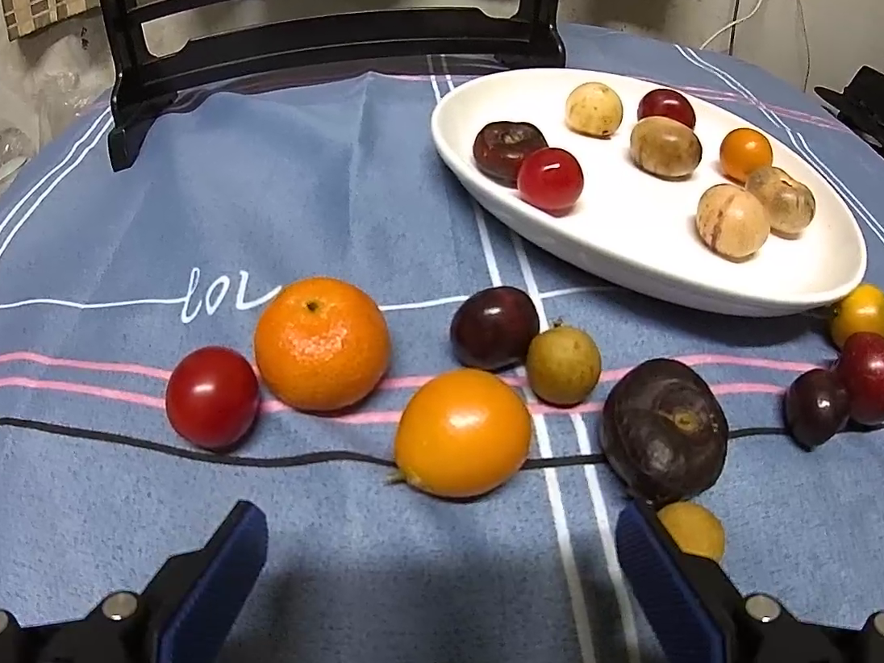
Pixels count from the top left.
If something struck the dark wrinkled fruit at (665,427) on its left as seen in the photo, would the dark wrinkled fruit at (665,427) move toward the edge or the middle of the frame?
Answer: the edge
After img = np.fliplr(img), which side of the red tomato at (213,391) is the dark wrinkled fruit at (665,427) on, left or right?
Answer: left
